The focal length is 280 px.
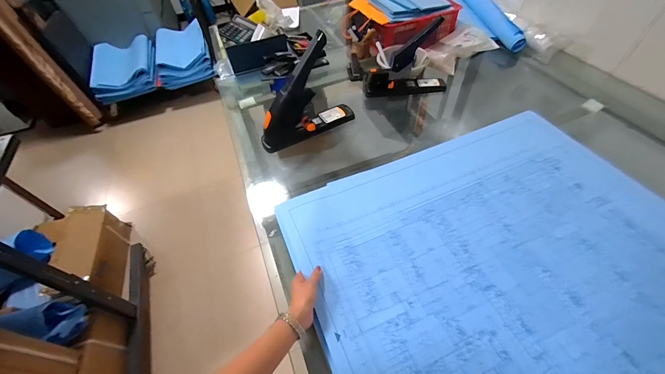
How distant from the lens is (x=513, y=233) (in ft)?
2.234

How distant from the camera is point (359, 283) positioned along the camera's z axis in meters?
0.627

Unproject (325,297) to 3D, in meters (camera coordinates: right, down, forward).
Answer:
(-0.015, 0.232, 0.595)

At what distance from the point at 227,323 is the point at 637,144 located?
200.0 cm

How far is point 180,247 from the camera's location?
1.830m

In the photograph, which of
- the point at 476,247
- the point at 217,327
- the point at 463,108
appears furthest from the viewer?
the point at 463,108

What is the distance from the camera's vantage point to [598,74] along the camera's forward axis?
3.708 ft

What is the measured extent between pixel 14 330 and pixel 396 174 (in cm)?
134.2

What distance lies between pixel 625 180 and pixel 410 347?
2.526 feet

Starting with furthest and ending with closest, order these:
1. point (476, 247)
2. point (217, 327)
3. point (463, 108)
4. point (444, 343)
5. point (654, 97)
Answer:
point (463, 108), point (217, 327), point (654, 97), point (476, 247), point (444, 343)

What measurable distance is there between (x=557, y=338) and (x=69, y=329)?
1.563 metres

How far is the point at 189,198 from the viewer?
185.4 centimetres

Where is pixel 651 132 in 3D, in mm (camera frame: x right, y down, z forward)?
(1176, -201, 1043)

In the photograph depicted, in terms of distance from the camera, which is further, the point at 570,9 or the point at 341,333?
the point at 570,9

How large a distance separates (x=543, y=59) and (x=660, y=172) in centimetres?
59.8

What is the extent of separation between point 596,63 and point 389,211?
1133mm

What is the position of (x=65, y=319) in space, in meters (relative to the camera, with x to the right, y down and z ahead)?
(-1.029, 0.511, 1.090)

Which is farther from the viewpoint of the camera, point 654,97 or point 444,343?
point 654,97

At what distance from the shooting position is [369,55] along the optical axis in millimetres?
1252

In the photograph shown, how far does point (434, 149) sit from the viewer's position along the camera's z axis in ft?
2.881

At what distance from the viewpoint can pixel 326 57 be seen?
132.9cm

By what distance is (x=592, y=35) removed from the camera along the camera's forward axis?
44.67 inches
